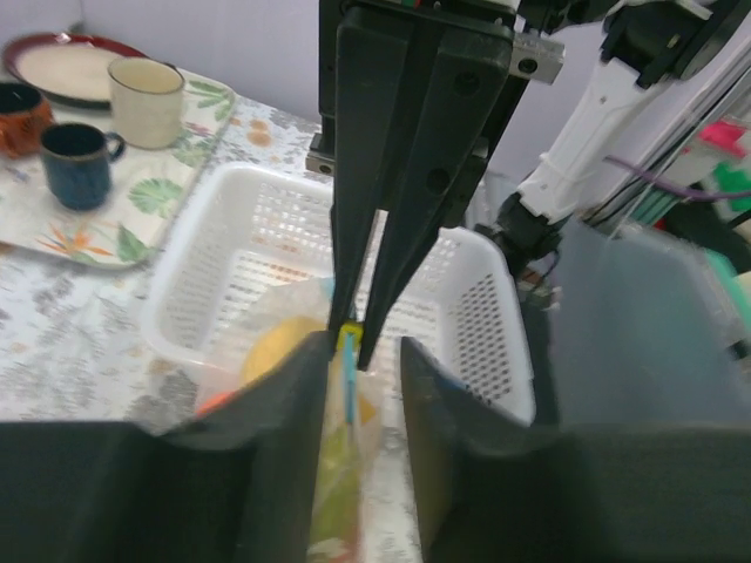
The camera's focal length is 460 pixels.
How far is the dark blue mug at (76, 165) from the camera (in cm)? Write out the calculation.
Real span ≈ 9.2 cm
Edge pixels: (64, 205), (88, 126)
Apparent span = √((88 - 64)² + (205 - 126)²) = 83 px
Distance from the camera = focal length × real span / apparent span = 460 × 9.2 / 83 = 51.0 cm
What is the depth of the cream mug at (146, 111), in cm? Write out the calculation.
Real span ≈ 11.6 cm
Edge pixels: (146, 59), (146, 148)
Apparent span = 148 - 59 = 89 px
Distance from the camera = focal length × real span / apparent span = 460 × 11.6 / 89 = 60.0 cm
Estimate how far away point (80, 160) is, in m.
0.467
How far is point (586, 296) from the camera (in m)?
0.750
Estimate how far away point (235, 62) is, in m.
0.809
